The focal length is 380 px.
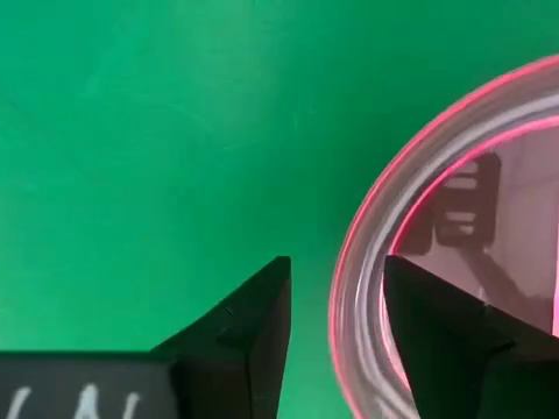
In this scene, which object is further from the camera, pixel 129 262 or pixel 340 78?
pixel 129 262

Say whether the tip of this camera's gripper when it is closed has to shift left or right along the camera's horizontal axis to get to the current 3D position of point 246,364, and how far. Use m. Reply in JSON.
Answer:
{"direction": "left", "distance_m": 0.021}

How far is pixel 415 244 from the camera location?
0.126m

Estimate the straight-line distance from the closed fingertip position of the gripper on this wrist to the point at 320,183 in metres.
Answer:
0.033

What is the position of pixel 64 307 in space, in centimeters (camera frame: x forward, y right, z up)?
(14.2, -7.9, -3.6)

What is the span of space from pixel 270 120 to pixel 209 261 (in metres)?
0.053

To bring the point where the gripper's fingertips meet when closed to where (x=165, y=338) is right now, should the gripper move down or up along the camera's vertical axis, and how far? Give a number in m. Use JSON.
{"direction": "down", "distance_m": 0.028}

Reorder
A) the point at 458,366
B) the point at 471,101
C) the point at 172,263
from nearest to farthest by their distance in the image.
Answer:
the point at 458,366 < the point at 471,101 < the point at 172,263

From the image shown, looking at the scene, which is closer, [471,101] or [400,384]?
[471,101]

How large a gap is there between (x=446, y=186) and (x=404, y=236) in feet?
0.070

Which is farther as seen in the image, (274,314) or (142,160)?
(142,160)

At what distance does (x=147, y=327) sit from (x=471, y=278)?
0.118 m

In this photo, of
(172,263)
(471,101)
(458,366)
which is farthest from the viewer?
(172,263)

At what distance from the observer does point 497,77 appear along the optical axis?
111 millimetres

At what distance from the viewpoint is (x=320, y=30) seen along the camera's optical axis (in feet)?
0.367

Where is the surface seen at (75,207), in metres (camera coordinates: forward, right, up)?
(0.132, -0.069, 0.001)

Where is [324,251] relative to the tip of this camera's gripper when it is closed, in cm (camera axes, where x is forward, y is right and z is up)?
(2.1, -0.1, 0.5)

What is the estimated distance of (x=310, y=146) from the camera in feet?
0.397

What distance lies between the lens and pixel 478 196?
0.396 ft

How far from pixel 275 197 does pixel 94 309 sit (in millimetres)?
79

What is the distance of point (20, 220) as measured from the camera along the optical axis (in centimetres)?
13.4

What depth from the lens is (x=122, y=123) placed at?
0.123 m

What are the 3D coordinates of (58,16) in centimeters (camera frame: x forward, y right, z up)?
(11.6, -6.6, 5.8)

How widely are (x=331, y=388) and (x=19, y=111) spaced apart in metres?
0.145

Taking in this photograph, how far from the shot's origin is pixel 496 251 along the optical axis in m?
0.124

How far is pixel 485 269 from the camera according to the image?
12.6 centimetres

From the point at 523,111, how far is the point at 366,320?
0.282ft
